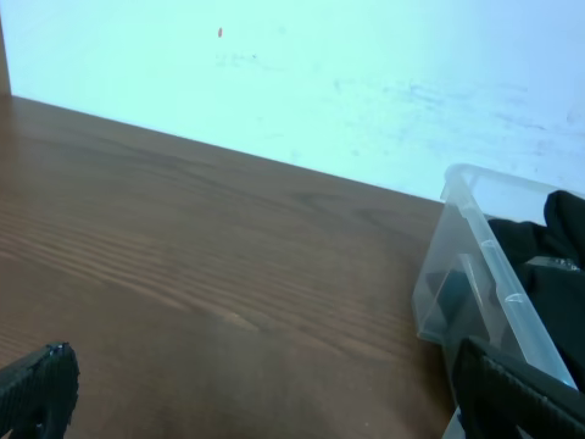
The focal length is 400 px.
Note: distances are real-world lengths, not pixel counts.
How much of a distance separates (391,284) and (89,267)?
29.6 centimetres

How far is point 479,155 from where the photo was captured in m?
0.571

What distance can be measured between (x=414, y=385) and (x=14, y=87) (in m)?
0.733

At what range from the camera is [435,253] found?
0.357m

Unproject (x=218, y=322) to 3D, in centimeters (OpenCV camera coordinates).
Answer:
(-6.1, 8.4, 32.0)

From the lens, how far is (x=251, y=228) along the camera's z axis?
0.451 m

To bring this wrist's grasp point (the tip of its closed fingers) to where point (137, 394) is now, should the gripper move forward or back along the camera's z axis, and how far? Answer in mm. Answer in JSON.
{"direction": "forward", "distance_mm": 155}

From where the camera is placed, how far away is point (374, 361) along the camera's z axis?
12.85 inches

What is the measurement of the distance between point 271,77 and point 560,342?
47.4 cm

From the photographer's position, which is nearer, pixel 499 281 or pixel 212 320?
pixel 499 281

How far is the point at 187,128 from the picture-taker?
0.618 metres

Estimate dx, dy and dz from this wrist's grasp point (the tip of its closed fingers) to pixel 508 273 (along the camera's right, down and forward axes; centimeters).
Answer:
(12.5, -0.5, 12.7)

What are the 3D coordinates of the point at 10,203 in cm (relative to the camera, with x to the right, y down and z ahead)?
(-29.4, -1.7, 38.5)

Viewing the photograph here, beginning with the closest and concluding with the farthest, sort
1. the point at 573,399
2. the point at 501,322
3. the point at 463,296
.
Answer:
the point at 573,399 < the point at 501,322 < the point at 463,296

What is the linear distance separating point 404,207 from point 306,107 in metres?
0.201

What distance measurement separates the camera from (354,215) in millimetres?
532

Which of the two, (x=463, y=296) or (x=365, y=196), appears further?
(x=365, y=196)

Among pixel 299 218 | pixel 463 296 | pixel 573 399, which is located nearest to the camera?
pixel 573 399

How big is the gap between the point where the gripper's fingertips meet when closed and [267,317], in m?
0.249

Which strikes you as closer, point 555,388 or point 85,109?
point 555,388

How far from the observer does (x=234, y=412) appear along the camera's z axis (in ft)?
0.845

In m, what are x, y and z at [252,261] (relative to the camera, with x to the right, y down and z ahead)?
(-0.041, 0.043, 0.400)

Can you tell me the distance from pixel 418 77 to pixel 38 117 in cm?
55.9

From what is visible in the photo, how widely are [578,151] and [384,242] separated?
11.59 inches

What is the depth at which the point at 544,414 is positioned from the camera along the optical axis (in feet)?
0.230

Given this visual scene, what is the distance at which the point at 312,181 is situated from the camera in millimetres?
593

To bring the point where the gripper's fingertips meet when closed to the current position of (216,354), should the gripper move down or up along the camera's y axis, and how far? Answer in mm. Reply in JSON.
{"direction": "down", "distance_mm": 67}
